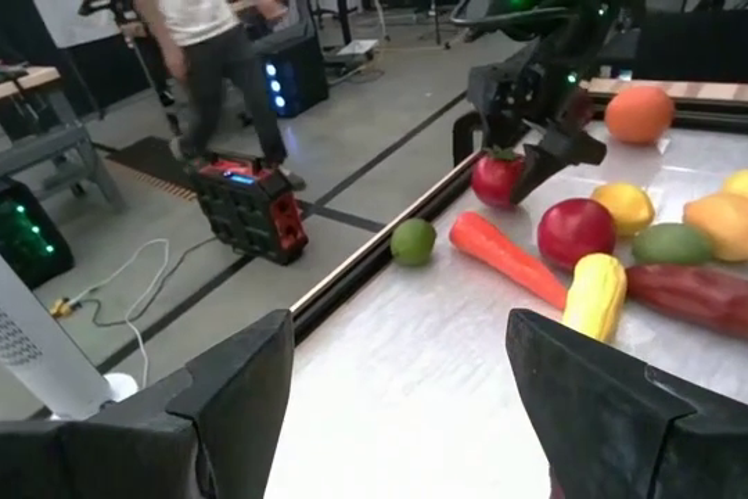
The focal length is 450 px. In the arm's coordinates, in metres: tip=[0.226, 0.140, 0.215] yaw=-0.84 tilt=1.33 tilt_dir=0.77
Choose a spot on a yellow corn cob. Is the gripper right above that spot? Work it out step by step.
Yellow corn cob: at (596, 293)
Going straight down, the gripper lands: below the picture
Error right in the picture ≈ 0.154 m
Error up in the picture ≈ 0.200 m
Picture right, in the arm's axes = (cos(yaw), sin(yaw)) = (cos(-0.84), sin(-0.84)) = (0.667, -0.745)
Picture up, in the arm's axes = (-sin(yaw), cos(yaw)) = (0.745, 0.667)
Move = error right × picture right + error up × picture up = 0.154 × (0.667, -0.745) + 0.200 × (0.745, 0.667) = (0.252, 0.019) m
New position = tip + move = (0.226, 0.140) + (0.252, 0.019) = (0.478, 0.159) m
Length of the move = √(0.252² + 0.019²) = 0.253 m
Lined up (within 0.02 m)? 0.253 ≥ 0.02, so no
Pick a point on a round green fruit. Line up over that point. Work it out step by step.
Round green fruit: at (414, 234)
Going straight down, the gripper lands: below the picture
Error right in the picture ≈ 0.019 m
Error up in the picture ≈ 0.320 m
Picture right, in the arm's axes = (cos(yaw), sin(yaw)) = (cos(-0.84), sin(-0.84)) = (0.667, -0.745)
Picture up, in the arm's axes = (-sin(yaw), cos(yaw)) = (0.745, 0.667)
Move = error right × picture right + error up × picture up = 0.019 × (0.667, -0.745) + 0.320 × (0.745, 0.667) = (0.251, 0.199) m
New position = tip + move = (0.226, 0.140) + (0.251, 0.199) = (0.477, 0.339) m
Length of the move = √(0.251² + 0.199²) = 0.320 m
Already lined up (within 0.02 m)? 0.320 ≥ 0.02, so no
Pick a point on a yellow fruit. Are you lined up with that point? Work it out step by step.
Yellow fruit: at (725, 215)
Going straight down, the gripper lands: below the picture
Error right in the picture ≈ 0.289 m
Error up in the picture ≈ 0.263 m
Picture right, in the arm's axes = (cos(yaw), sin(yaw)) = (cos(-0.84), sin(-0.84)) = (0.667, -0.745)
Picture up, in the arm's axes = (-sin(yaw), cos(yaw)) = (0.745, 0.667)
Move = error right × picture right + error up × picture up = 0.289 × (0.667, -0.745) + 0.263 × (0.745, 0.667) = (0.389, -0.040) m
New position = tip + move = (0.226, 0.140) + (0.389, -0.040) = (0.615, 0.100) m
Length of the move = √(0.389² + (-0.040)²) = 0.391 m
Lined up (within 0.02 m)? 0.391 ≥ 0.02, so no
